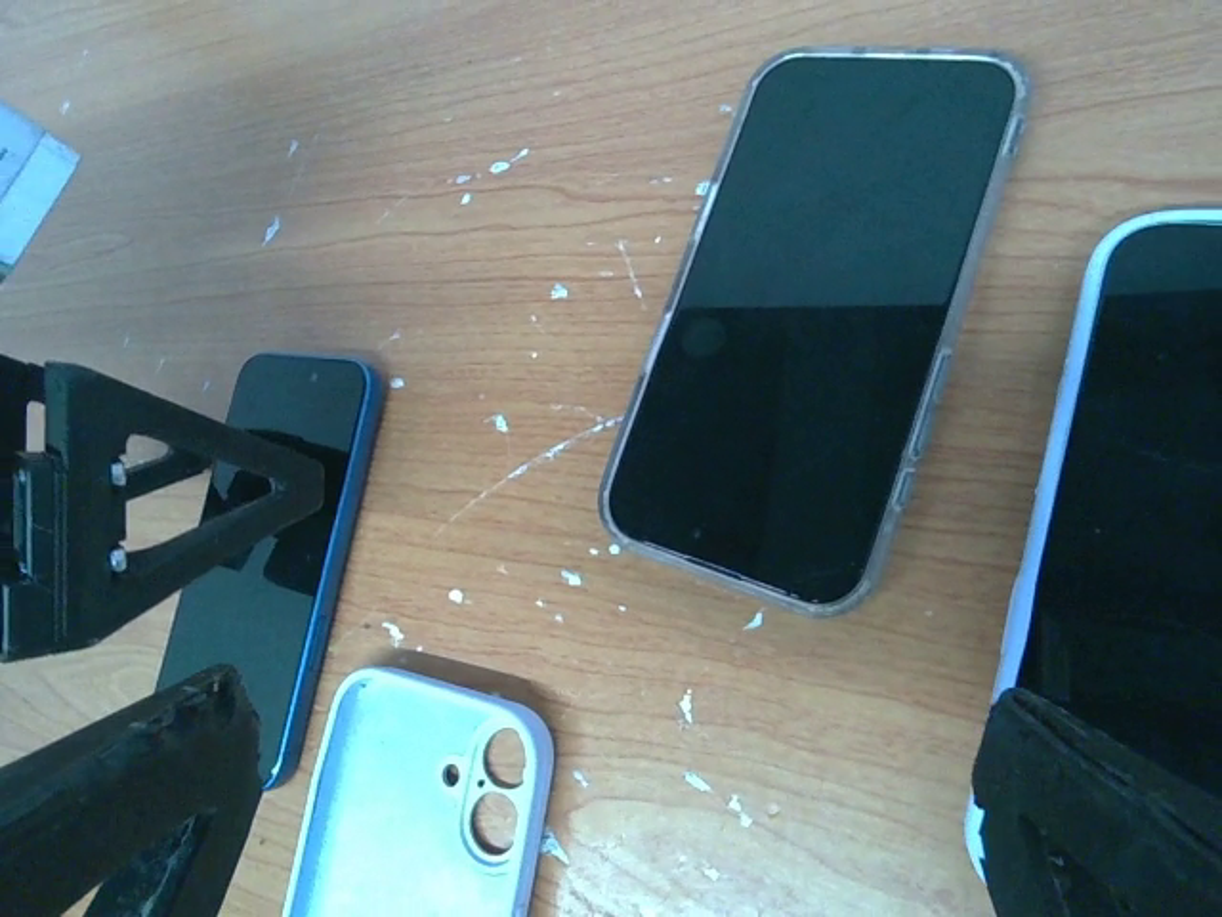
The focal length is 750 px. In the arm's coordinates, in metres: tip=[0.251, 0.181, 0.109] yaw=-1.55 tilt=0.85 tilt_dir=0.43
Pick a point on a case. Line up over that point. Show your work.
Case: at (388, 845)
Going straight down, the gripper lands at: (794, 690)
Error right in the image ≈ -0.122 m
Error up in the image ≈ -0.045 m
Image right, in the arm's axes = (cos(yaw), sin(yaw)) = (cos(-1.55), sin(-1.55)) = (0.021, -1.000)
Image up, in the arm's axes = (-sin(yaw), cos(yaw)) = (1.000, 0.021)
Move = error right * image right + error up * image up = -0.122 * (0.021, -1.000) + (-0.045) * (1.000, 0.021) = (-0.048, 0.121) m
Goal = tip + move = (0.251, 0.181) + (-0.048, 0.121) = (0.203, 0.302) m
Distance to move = sqrt((-0.048)^2 + 0.121^2) = 0.130 m
Lined up before the move (within 0.02 m)? 0.130 >= 0.02, so no
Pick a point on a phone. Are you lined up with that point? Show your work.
Phone: at (774, 430)
Going straight down, the gripper lands at: (794, 690)
Error right in the image ≈ 0.001 m
Error up in the image ≈ 0.063 m
Image right, in the arm's axes = (cos(yaw), sin(yaw)) = (cos(-1.55), sin(-1.55)) = (0.021, -1.000)
Image up, in the arm's axes = (-sin(yaw), cos(yaw)) = (1.000, 0.021)
Move = error right * image right + error up * image up = 0.001 * (0.021, -1.000) + 0.063 * (1.000, 0.021) = (0.063, 0.000) m
Goal = tip + move = (0.251, 0.181) + (0.063, 0.000) = (0.314, 0.181) m
Distance to move = sqrt(0.063^2 + 0.000^2) = 0.063 m
Lined up (within 0.02 m)? 0.063 >= 0.02, so no
